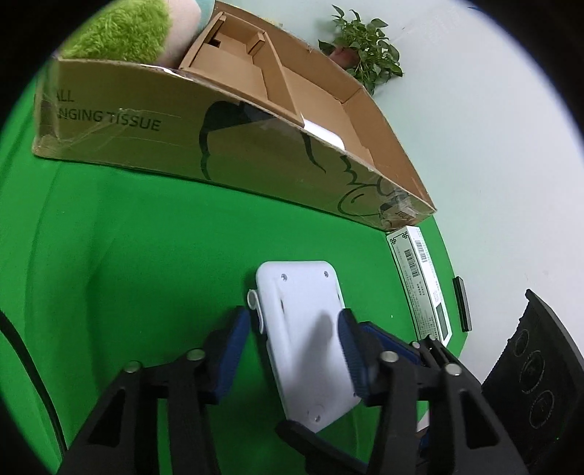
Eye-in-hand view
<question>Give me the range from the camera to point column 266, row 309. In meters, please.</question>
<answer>About 0.112 meters from the camera.</answer>
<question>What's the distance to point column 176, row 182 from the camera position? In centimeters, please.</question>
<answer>Around 12.6 centimeters.</answer>
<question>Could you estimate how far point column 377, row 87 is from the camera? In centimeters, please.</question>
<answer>It's 84.3 centimeters away.</answer>
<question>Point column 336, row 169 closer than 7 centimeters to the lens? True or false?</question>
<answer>false</answer>
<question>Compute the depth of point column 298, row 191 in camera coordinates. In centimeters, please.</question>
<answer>Looks like 17.3 centimeters.</answer>
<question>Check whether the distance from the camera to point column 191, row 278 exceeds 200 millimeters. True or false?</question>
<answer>false</answer>
